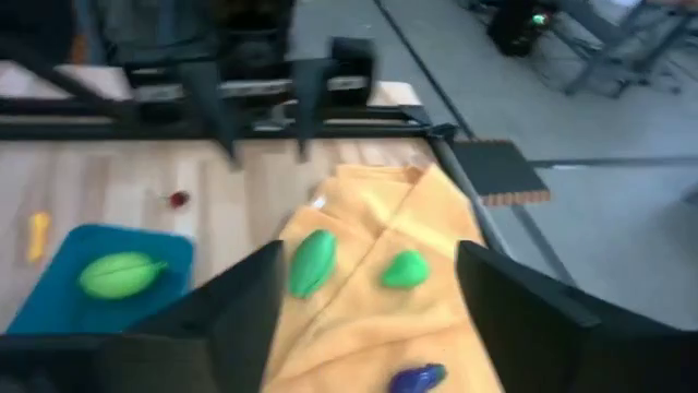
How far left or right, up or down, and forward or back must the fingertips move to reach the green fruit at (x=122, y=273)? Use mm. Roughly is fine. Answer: 242 mm to the left, 147 mm down, 214 mm forward
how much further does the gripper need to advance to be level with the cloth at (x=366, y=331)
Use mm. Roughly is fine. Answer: 231 mm
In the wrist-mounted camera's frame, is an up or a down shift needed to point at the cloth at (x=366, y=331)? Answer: down
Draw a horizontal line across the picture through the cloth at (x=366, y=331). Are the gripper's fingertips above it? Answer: yes
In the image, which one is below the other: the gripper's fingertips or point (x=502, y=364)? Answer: point (x=502, y=364)
